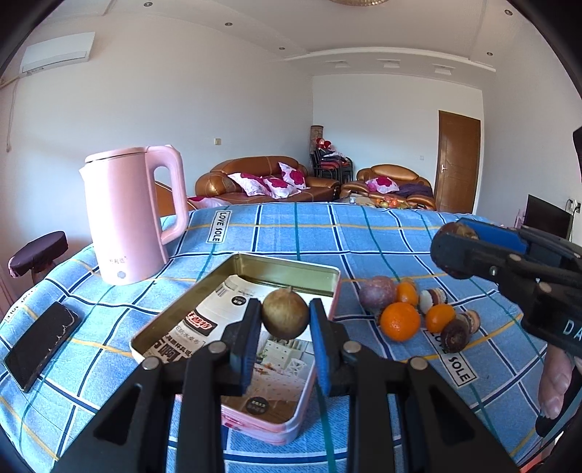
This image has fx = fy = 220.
The photo shows the brownish fruit at pixel (x=286, y=312), relative to the purple fruit at pixel (x=378, y=291), on the left.
toward the purple fruit at pixel (x=378, y=291), the camera-relative depth direction for the brownish fruit at pixel (x=286, y=312): farther
